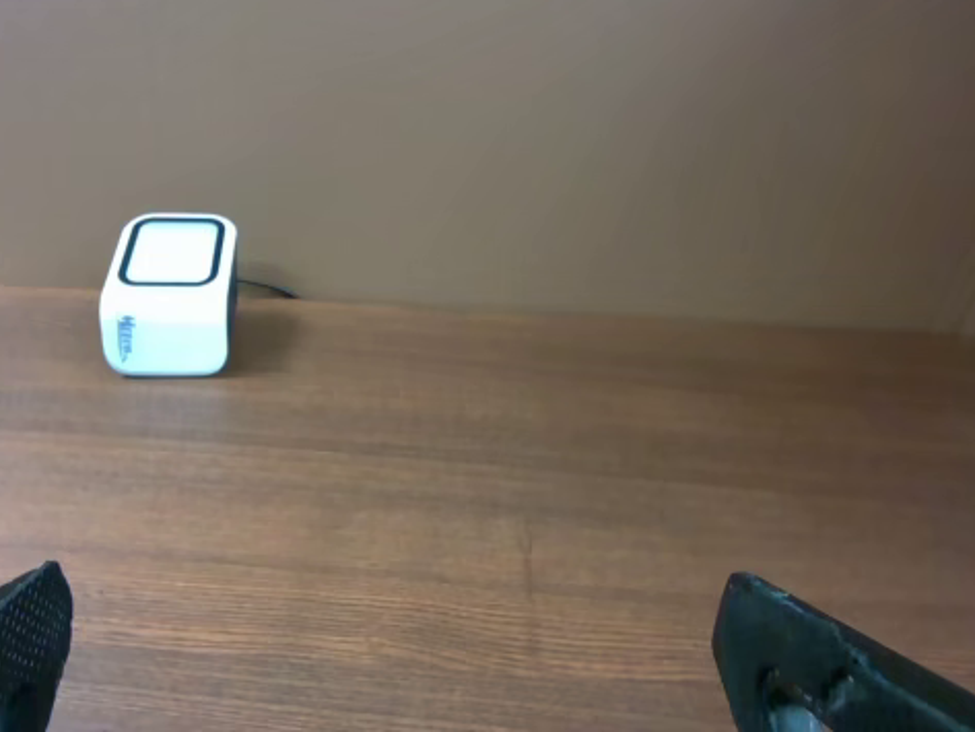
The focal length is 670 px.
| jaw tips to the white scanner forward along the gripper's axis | 0.38 m |
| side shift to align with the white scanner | 0.16 m left |
